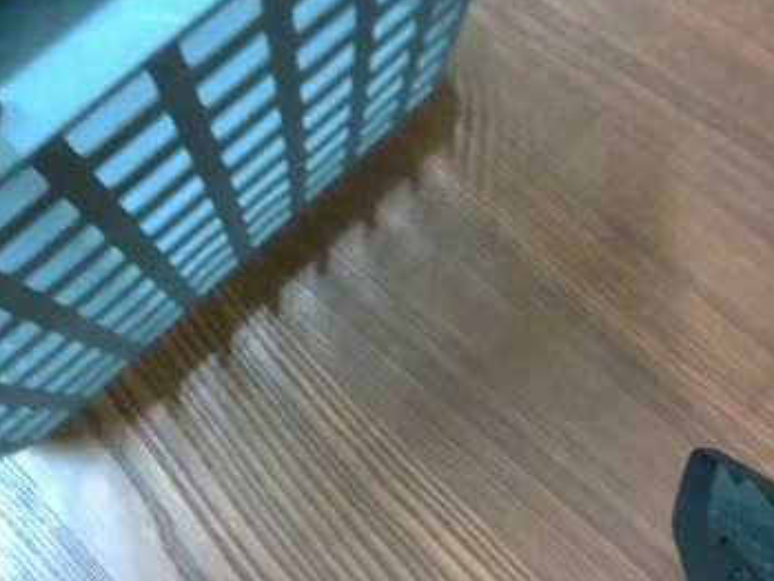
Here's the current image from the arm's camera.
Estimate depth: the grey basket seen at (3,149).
Relative to the camera, the grey basket sits at a depth of 0.134 metres.

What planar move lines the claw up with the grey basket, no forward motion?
The sideways and vertical offset from the gripper's axis to the grey basket is 0.058 metres left and 0.028 metres up.

